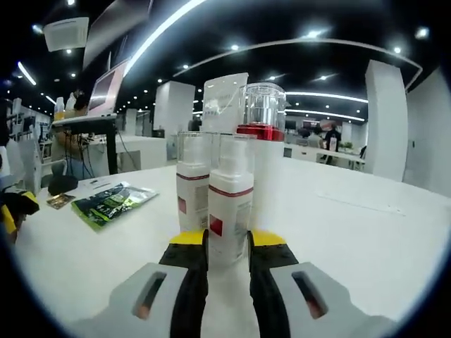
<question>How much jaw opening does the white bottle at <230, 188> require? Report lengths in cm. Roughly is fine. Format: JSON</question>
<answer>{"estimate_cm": 3}</answer>
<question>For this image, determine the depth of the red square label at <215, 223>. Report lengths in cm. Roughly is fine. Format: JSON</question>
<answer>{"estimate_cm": 11}</answer>
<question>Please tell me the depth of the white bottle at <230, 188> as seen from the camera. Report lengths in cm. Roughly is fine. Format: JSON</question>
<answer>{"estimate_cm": 10}</answer>
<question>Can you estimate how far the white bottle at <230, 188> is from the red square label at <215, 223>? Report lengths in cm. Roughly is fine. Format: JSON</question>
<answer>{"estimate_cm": 3}</answer>
